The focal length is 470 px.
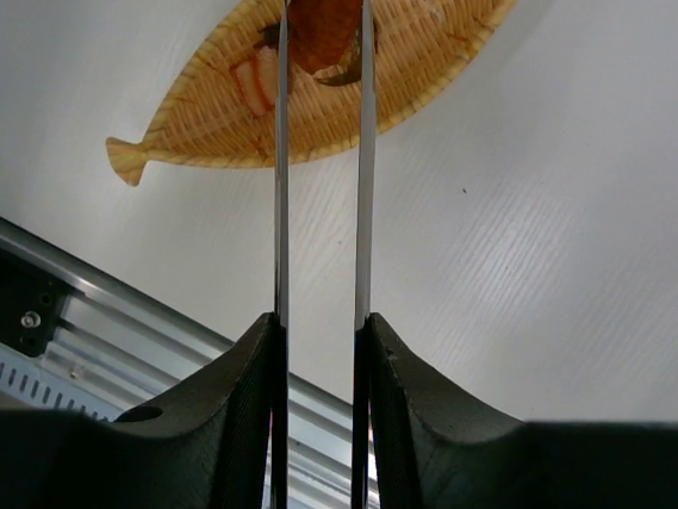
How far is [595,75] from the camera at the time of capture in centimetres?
28.3

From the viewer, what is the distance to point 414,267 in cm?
32.2

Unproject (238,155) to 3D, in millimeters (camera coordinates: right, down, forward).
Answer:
(-61, -61, 286)

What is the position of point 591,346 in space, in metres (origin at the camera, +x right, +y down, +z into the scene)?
(0.174, 0.063, 0.321)

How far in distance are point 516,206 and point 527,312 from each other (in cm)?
7.4

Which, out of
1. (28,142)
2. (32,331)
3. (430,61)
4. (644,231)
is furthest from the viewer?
(32,331)

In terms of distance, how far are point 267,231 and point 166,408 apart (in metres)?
0.26

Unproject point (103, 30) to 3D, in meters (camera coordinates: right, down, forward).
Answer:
(-0.160, -0.152, 0.311)

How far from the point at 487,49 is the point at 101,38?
10.06 inches

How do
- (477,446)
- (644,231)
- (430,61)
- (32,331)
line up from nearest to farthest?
(477,446)
(430,61)
(644,231)
(32,331)

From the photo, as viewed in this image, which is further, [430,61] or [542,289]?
[542,289]

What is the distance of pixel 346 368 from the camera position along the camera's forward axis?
1.129 ft

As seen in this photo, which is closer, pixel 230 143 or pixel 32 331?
pixel 230 143

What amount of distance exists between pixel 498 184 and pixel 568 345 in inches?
4.83

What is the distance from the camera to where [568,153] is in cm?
29.4

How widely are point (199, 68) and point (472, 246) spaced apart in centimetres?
20.6

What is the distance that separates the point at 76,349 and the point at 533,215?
13.98 inches

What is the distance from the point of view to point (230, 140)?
11.58 inches

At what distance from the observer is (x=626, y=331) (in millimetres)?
316

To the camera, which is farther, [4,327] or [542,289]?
[4,327]

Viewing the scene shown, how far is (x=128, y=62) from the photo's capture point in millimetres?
314

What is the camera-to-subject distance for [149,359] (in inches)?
14.21

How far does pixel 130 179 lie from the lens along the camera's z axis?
0.900 feet
